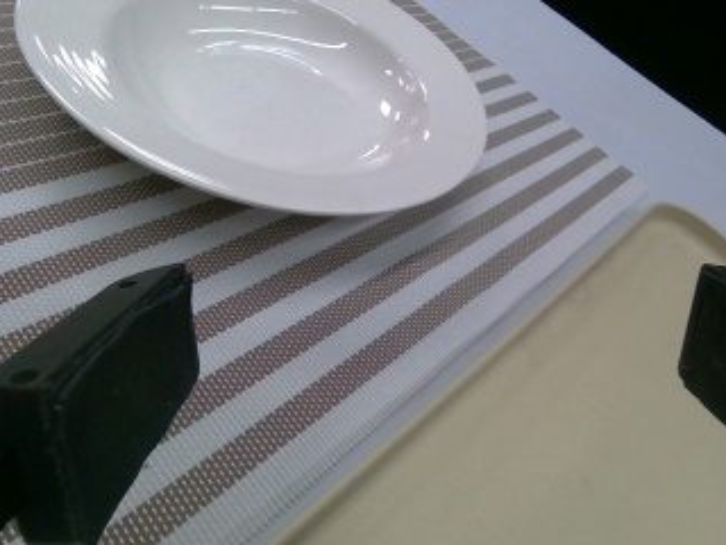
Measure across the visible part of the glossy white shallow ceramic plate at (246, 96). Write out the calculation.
Real size ≈ 19.1 cm
Opposite edges: (64, 107), (482, 107)
Apparent size = 482 − 64 = 418 px
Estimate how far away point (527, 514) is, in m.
0.167
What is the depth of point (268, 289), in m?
0.192
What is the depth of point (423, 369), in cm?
19.3
